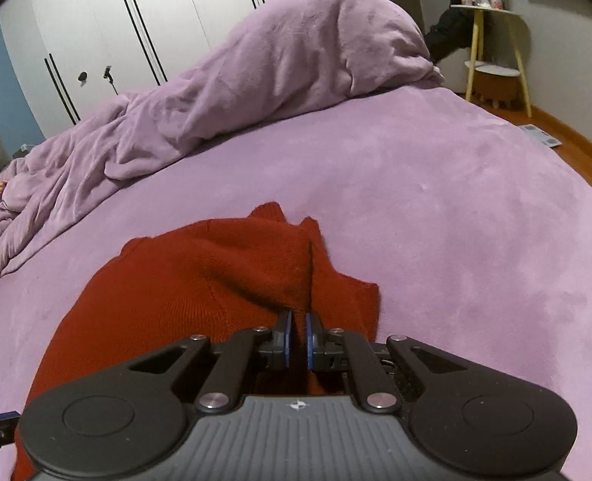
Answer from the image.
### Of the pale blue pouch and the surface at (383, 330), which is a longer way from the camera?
pale blue pouch not found

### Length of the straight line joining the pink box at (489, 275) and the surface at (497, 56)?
not visible

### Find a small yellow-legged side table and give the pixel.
(496, 69)

